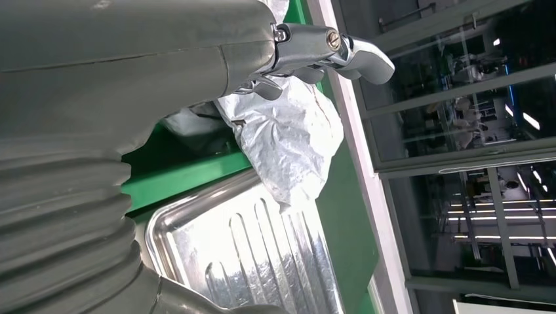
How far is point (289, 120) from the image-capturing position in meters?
0.237

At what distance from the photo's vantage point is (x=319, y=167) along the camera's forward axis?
9.88 inches

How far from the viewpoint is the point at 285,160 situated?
0.789 feet

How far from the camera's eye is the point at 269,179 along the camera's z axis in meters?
0.245

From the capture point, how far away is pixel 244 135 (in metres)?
0.243

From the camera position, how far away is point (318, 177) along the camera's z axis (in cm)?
25.3

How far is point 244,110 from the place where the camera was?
0.236 meters
